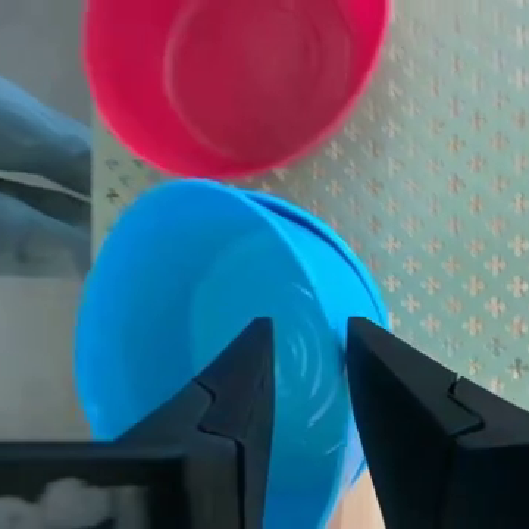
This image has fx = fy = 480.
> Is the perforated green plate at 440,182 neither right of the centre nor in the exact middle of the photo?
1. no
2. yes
1.
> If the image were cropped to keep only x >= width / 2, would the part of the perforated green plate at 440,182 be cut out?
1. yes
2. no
2.
